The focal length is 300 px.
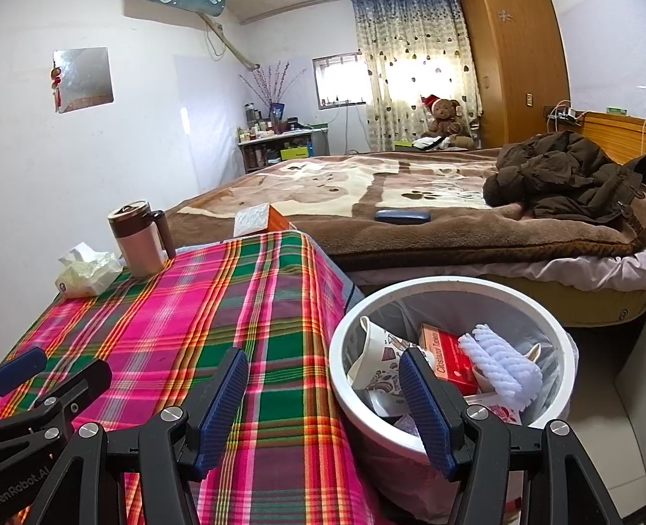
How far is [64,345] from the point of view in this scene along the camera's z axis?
321 mm

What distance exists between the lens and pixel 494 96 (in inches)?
65.15

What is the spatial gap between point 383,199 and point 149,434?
941 mm

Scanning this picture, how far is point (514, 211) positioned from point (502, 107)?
4.740 feet

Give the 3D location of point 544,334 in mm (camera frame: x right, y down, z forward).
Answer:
(231, 71, 246)

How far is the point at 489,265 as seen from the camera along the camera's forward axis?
1.883 ft

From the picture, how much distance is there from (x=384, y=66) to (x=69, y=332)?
2.77m

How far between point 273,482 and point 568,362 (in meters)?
0.26

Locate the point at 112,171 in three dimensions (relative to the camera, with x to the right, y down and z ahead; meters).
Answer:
(-1.149, -0.518, 1.314)

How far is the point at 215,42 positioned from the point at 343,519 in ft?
9.65

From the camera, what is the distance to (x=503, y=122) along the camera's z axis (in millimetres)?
1605

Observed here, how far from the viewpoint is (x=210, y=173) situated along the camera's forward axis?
2.18 metres

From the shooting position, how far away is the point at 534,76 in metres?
1.32

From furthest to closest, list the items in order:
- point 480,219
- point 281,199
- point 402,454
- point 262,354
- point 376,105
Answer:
point 376,105 → point 281,199 → point 480,219 → point 262,354 → point 402,454

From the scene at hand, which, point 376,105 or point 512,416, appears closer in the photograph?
point 512,416

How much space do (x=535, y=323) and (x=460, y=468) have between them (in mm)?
285

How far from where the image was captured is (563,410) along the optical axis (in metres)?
0.15

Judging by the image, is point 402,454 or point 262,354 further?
point 262,354

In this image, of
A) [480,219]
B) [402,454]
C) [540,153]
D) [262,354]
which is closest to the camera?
[402,454]

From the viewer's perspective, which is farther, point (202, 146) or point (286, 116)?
point (286, 116)

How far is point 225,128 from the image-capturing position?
2294 millimetres

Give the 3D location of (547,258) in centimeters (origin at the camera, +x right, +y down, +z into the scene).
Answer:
(49.3, -1.6, 53.0)

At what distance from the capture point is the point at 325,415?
0.685 ft
